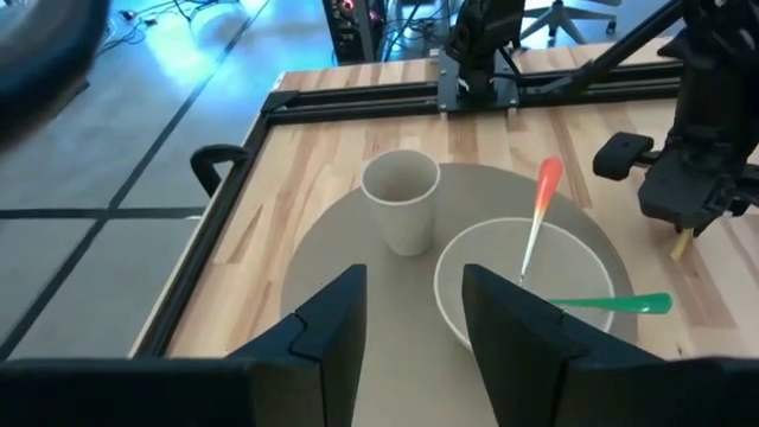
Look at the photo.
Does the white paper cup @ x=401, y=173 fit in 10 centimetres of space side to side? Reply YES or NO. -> YES
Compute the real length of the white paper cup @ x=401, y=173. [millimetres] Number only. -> 121
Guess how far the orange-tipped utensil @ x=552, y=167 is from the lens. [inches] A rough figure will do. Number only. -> 15
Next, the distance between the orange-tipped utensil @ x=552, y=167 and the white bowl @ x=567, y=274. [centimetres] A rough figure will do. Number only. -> 10
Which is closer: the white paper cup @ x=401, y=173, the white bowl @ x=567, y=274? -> white bowl
